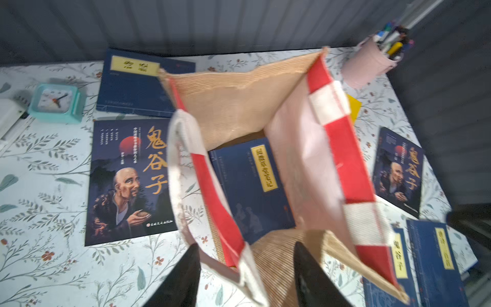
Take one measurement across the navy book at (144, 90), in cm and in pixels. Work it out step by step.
True size ~ 13.5 cm
Endpoints: (141, 114), (151, 55)
Size in the image = sqrt((151 - 141)**2 + (114 - 55)**2) = 60 px
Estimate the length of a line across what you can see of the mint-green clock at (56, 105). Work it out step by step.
True size ~ 6.5 cm
Endpoints: (55, 122), (58, 84)
Size in the image = sqrt((58 - 55)**2 + (122 - 84)**2) = 38 px
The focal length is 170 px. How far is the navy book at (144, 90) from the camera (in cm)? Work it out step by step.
Distance from the camera = focal length * true size / size in the image = 170 * 13.5 / 60 = 38.2 cm
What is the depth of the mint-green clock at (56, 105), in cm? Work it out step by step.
Distance from the camera = focal length * true size / size in the image = 170 * 6.5 / 38 = 29.1 cm
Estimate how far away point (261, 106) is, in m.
0.29
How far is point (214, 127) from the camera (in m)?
0.28
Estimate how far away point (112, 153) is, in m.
0.32
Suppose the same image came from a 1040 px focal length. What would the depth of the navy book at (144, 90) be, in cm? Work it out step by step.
Distance from the camera = focal length * true size / size in the image = 1040 * 13.5 / 60 = 234.0 cm
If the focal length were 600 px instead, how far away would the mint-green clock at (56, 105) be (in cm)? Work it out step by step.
Distance from the camera = focal length * true size / size in the image = 600 * 6.5 / 38 = 102.6 cm
